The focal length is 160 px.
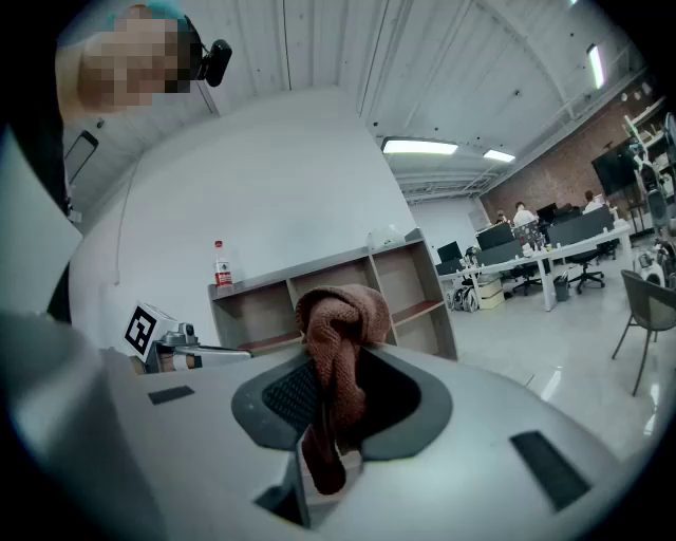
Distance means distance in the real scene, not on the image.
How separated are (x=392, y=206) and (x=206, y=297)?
102.8 centimetres

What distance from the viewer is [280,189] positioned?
74.8 cm

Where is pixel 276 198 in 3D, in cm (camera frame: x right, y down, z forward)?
(-32.6, -34.8, 73.7)

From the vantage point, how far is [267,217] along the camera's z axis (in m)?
0.714

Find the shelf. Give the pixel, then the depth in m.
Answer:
(318, 278), 0.687 m

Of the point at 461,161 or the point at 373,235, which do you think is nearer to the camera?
the point at 373,235

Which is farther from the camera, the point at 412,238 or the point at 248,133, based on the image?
the point at 248,133

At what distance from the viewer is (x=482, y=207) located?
13.147 ft

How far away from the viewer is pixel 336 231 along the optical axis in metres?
0.734

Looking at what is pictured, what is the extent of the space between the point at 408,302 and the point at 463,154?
371.5 cm

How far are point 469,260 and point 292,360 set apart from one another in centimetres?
351.6

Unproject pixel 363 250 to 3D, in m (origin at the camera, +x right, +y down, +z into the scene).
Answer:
(0.102, -0.071, 0.698)

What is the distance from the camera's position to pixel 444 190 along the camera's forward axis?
3.703m

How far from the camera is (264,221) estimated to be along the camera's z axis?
27.88 inches

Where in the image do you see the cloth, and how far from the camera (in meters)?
[338,318], 0.090 meters

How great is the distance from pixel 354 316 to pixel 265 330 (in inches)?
26.18

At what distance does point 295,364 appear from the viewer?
7.5 centimetres

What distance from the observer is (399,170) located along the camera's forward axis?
2.705 metres

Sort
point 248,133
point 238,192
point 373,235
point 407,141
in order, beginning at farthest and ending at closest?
point 407,141 → point 248,133 → point 238,192 → point 373,235
